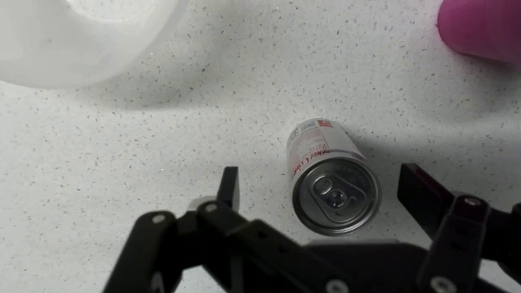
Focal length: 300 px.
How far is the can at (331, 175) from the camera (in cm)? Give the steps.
True span ~ 4.8 cm
Edges: (292, 199), (364, 156)
Apparent span = sqrt((364 - 292)**2 + (199 - 156)**2) = 84 px
Depth = focal length * true span / apparent span = 300 * 4.8 / 84 = 17.1 cm
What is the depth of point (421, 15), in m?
0.245
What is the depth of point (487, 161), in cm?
27.7
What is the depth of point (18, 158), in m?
0.298
